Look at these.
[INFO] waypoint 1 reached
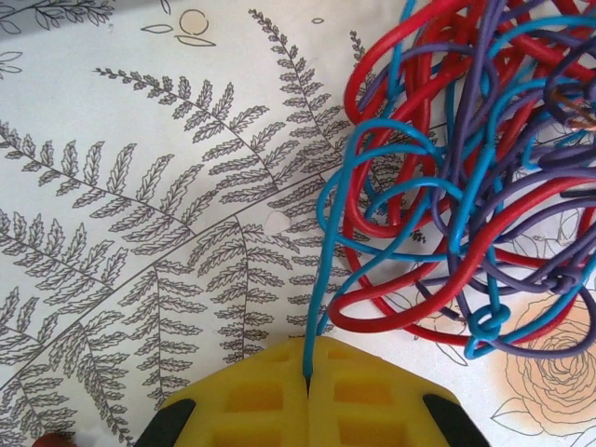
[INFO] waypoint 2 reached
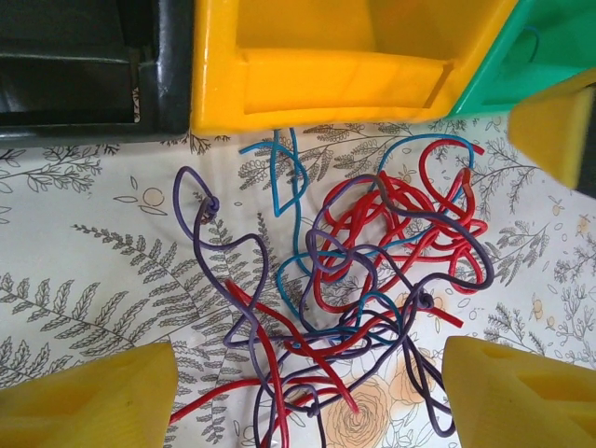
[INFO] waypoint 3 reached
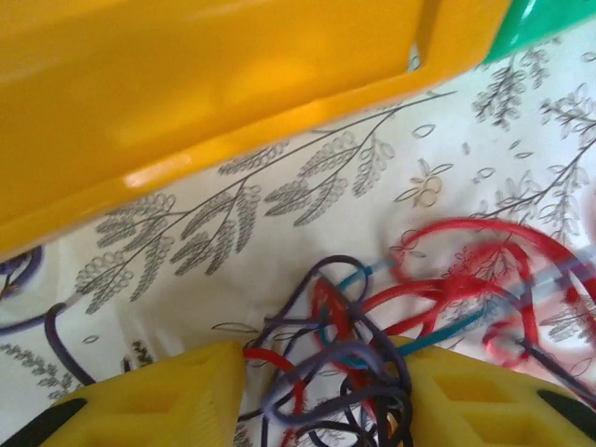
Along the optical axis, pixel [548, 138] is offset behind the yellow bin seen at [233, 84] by 0.057 metres.
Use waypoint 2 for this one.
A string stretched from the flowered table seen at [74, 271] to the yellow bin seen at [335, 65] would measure 0.115 metres.
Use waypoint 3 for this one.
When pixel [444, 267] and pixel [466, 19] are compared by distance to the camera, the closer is pixel [466, 19].
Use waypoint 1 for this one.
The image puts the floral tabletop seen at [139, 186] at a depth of 0.093 metres.
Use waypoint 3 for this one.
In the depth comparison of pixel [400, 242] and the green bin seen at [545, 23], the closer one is the green bin seen at [545, 23].
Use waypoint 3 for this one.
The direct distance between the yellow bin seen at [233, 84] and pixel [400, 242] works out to 0.067 metres.
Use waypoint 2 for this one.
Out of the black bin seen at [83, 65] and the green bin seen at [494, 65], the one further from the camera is the green bin.
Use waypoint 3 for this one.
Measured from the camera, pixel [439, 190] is 0.104 metres away.
